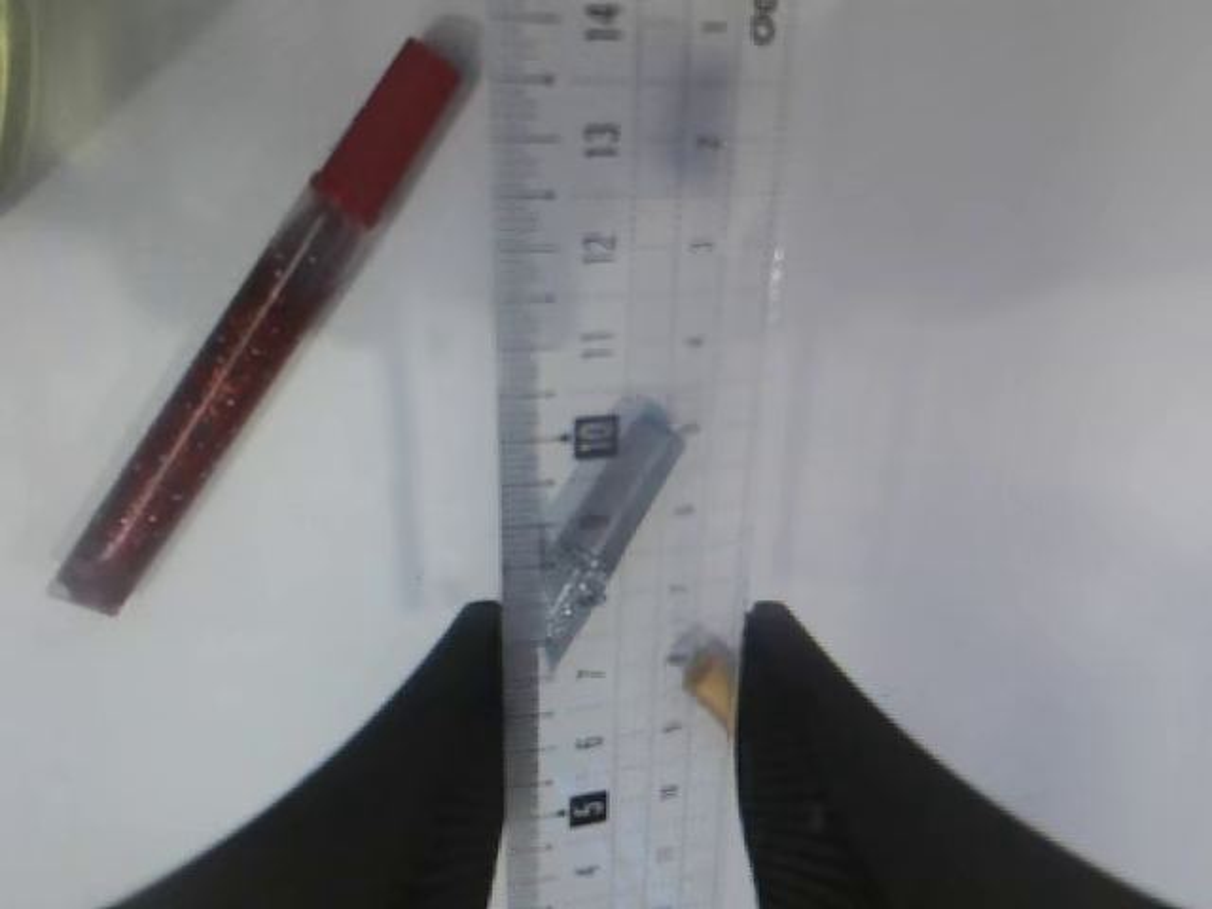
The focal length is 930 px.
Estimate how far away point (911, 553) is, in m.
0.214
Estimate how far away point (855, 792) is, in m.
0.076
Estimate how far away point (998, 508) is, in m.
0.213
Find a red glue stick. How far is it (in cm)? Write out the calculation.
Location: (249, 341)
Endpoints: (82, 603), (447, 55)
Span in pixels = √((447 - 82)² + (603 - 55)²) = 658 px
True span ≈ 12.8 cm
Distance from the camera = focal length · true span / span in pixels = 930 · 12.8 / 658 = 18.1 cm
